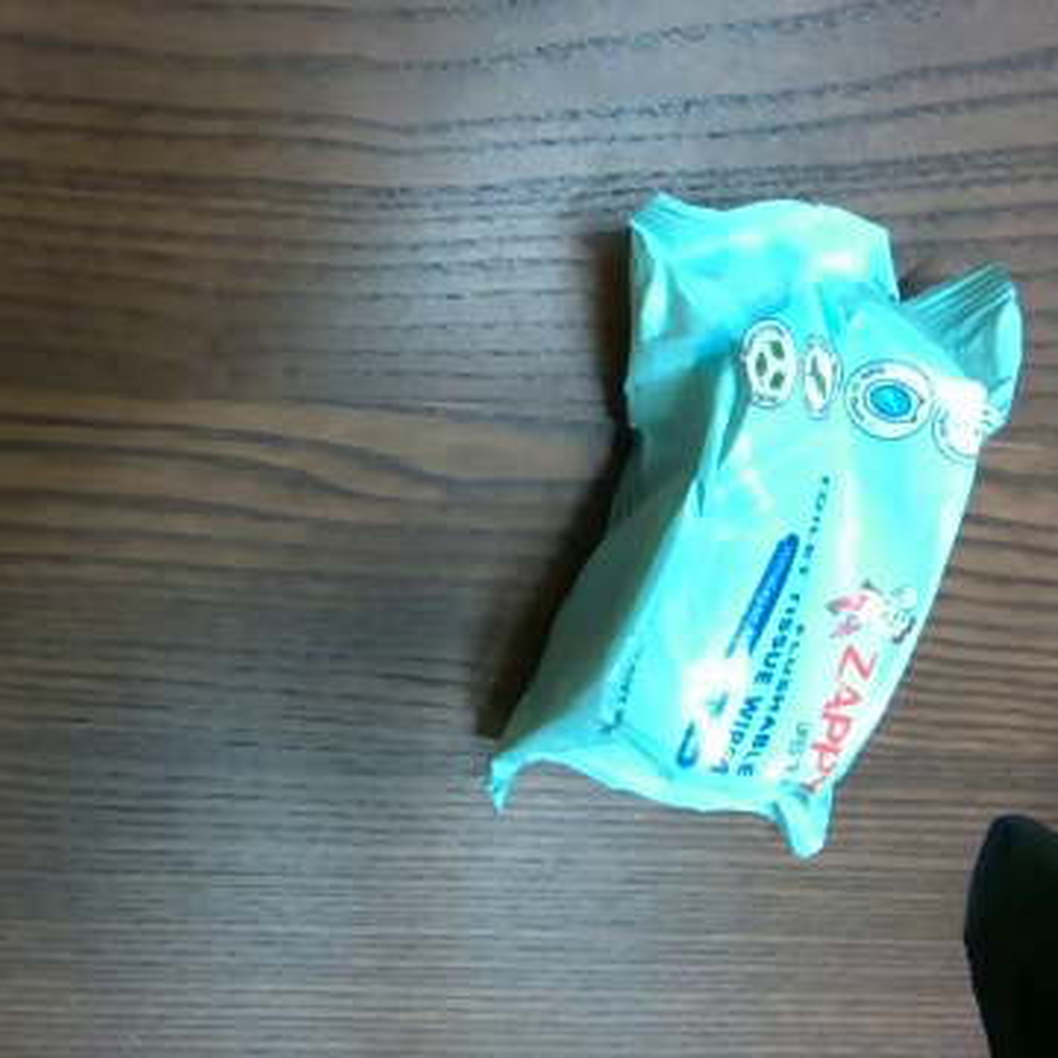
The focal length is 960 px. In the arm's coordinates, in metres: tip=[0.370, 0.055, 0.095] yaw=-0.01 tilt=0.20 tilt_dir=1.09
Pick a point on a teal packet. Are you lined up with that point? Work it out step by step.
Teal packet: at (821, 395)
Spot straight below the gripper: (399, 556)
Error right in the image ≈ 0.069 m
Error up in the image ≈ 0.038 m
Image right, in the arm's axes = (cos(yaw), sin(yaw)) = (cos(-0.01), sin(-0.01)) = (1.000, -0.010)
Image up, in the arm's axes = (-sin(yaw), cos(yaw)) = (0.010, 1.000)
Move = error right × image right + error up × image up = 0.069 × (1.000, -0.010) + 0.038 × (0.010, 1.000) = (0.069, 0.037) m
New position = tip + move = (0.370, 0.055) + (0.069, 0.037) = (0.439, 0.092) m
Length of the move = √(0.069² + 0.037²) = 0.078 m
Lined up (within 0.02 m)? 0.078 ≥ 0.02, so no
